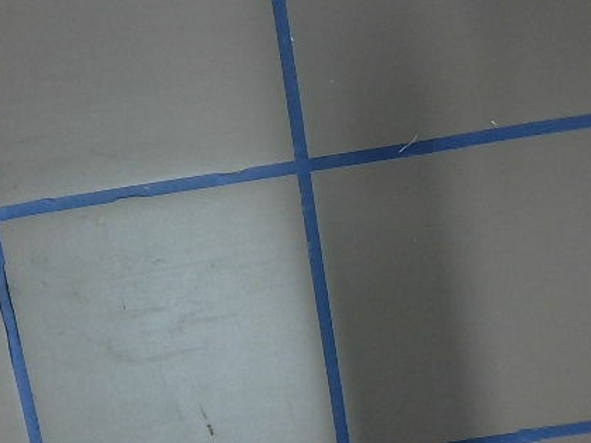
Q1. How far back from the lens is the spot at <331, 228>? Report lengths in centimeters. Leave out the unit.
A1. 49.4

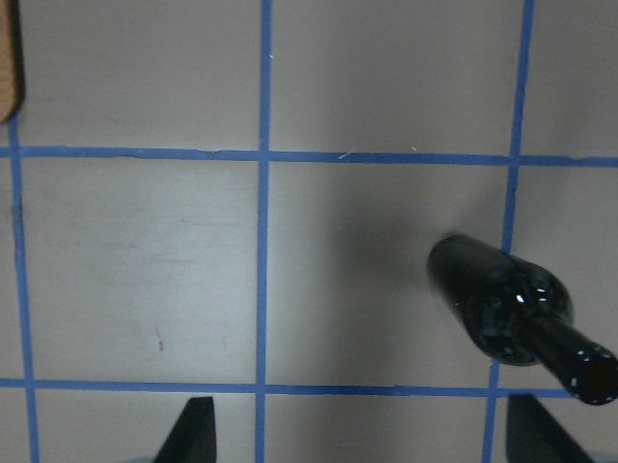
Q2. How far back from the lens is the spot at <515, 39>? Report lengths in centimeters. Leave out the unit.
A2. 43.7

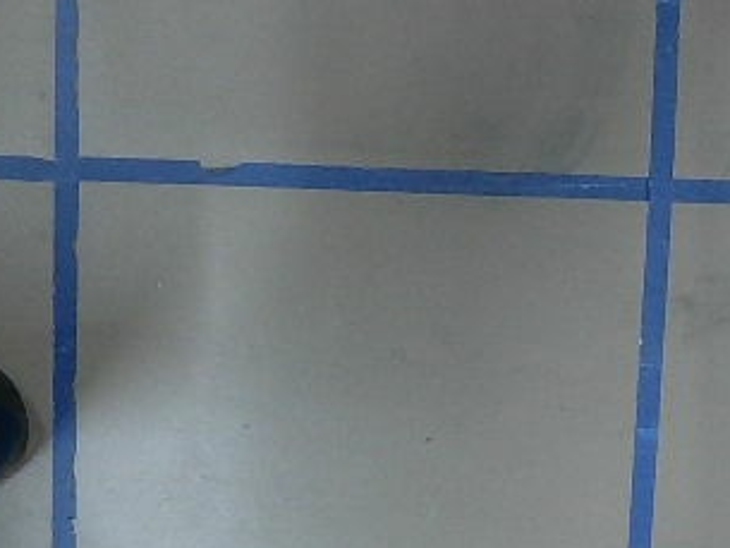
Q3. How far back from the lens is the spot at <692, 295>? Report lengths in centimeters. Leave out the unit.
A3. 45.0

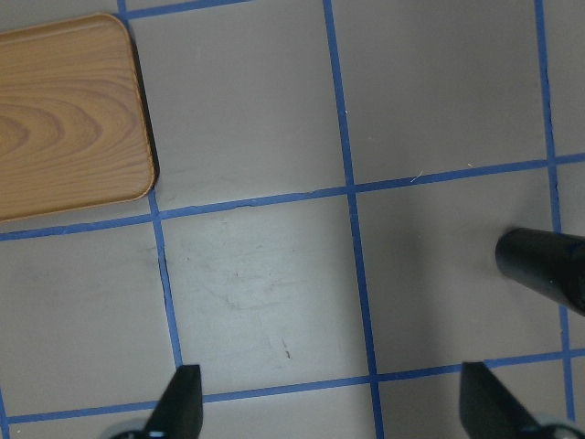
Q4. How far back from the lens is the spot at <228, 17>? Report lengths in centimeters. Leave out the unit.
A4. 49.7

